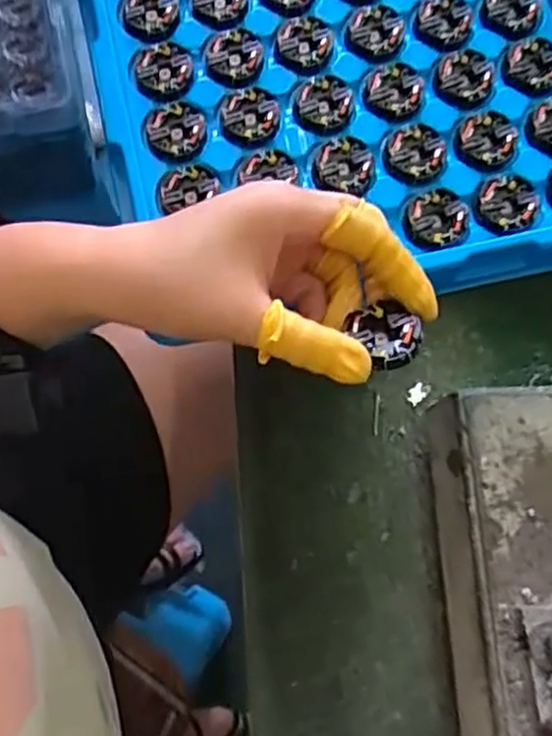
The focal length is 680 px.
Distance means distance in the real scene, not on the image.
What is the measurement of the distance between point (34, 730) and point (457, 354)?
9.97 inches

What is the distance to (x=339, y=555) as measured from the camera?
323 mm

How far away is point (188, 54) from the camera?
0.372m

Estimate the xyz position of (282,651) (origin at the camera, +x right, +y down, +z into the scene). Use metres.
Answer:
(0.002, 0.128, 0.312)

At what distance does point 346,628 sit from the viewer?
12.37 inches

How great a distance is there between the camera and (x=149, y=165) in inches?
14.07

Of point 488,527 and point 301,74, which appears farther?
point 301,74

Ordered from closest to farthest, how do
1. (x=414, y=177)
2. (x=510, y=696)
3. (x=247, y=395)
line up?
(x=510, y=696)
(x=247, y=395)
(x=414, y=177)

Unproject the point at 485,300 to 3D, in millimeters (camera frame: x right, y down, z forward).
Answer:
(107, -35, 369)

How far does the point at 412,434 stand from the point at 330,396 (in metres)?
0.045

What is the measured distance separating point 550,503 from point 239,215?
0.172 meters

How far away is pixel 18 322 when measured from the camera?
11.50 inches

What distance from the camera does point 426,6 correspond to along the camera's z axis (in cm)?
40.0

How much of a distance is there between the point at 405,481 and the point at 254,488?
7.3 cm

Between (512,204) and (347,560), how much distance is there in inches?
7.89

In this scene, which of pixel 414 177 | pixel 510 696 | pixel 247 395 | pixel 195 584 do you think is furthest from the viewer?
pixel 195 584

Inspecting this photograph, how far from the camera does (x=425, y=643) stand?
31.6cm

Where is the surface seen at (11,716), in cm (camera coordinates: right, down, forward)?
(-8.9, 11.7, 22.2)

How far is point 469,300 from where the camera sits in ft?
1.206

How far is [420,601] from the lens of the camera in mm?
321

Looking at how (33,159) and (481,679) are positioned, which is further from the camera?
(33,159)

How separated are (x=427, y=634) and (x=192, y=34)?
33.1 centimetres

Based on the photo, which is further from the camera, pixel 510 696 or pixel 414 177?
pixel 414 177
